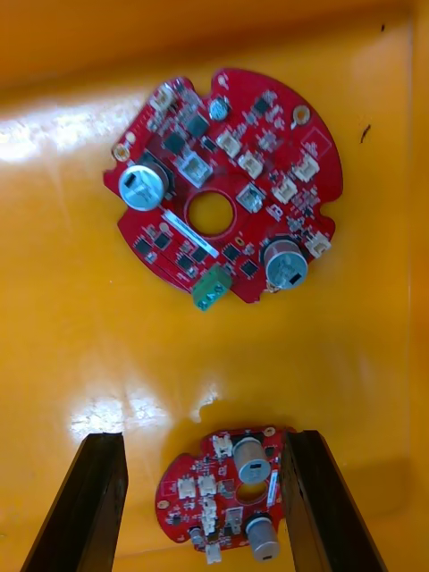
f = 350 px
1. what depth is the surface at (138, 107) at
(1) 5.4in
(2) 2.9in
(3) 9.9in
(1)
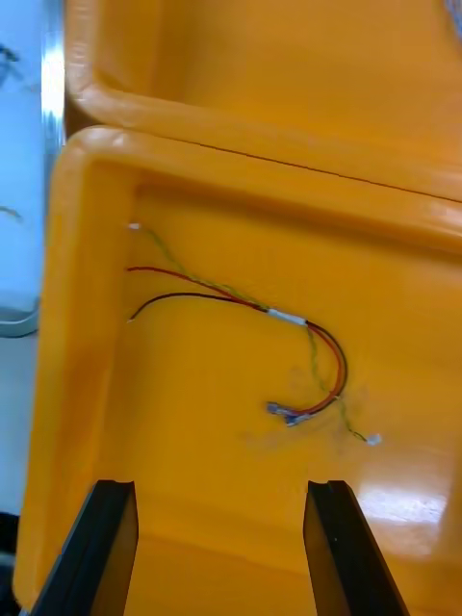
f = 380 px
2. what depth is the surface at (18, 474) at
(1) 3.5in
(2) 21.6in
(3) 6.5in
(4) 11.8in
(4)
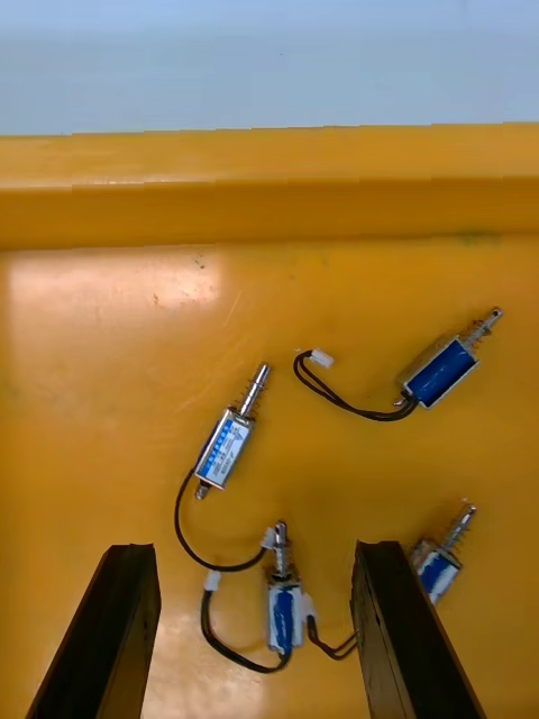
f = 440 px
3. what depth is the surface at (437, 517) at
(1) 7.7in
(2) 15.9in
(1)
